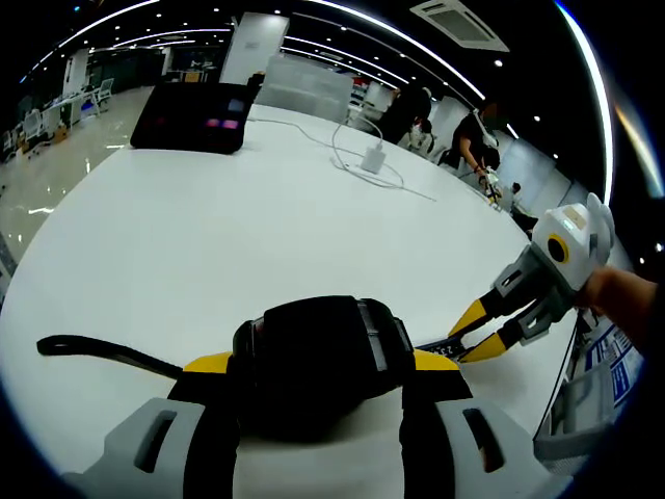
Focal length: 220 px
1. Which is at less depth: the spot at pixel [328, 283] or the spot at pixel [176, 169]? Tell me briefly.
The spot at pixel [328, 283], it seems.
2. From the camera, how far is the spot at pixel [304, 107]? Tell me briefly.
Looks like 87.3 centimeters.
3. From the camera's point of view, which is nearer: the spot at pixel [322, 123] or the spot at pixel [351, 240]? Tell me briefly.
I'd say the spot at pixel [351, 240].
